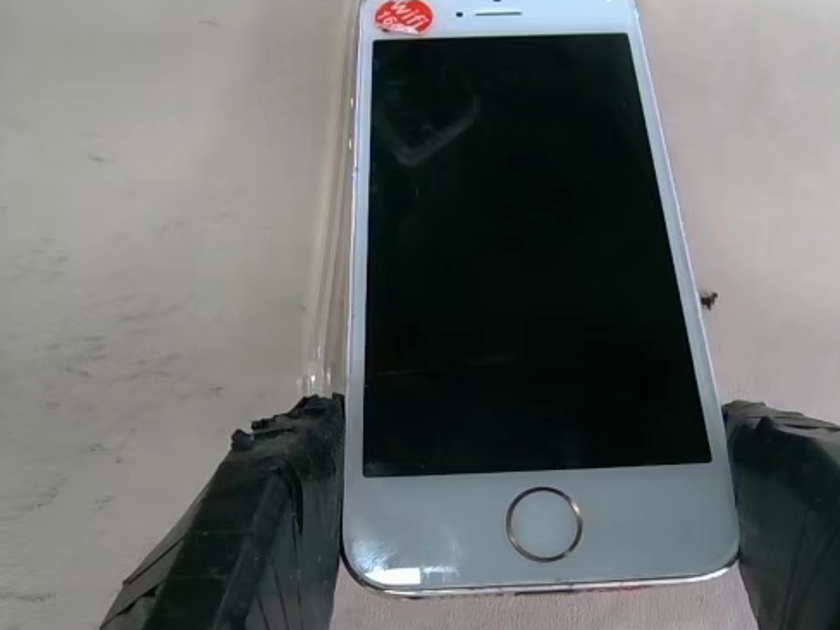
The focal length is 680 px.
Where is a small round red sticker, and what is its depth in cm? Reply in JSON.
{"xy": [405, 12], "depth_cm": 13.4}
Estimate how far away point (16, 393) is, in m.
0.12
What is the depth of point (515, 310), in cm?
10.6
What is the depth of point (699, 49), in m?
0.15
